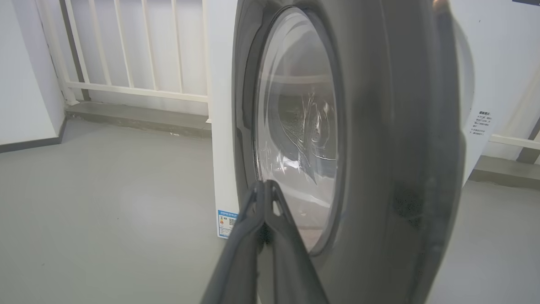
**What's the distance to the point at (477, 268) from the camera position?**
Roughly 676 mm from the viewpoint.

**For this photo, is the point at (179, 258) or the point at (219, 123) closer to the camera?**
Closer: the point at (219, 123)

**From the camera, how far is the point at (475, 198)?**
Roughly 1049 mm.

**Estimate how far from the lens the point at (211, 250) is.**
About 672 mm.

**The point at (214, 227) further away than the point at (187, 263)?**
Yep.

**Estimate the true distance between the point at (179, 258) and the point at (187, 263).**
Roughly 30 mm in a straight line.

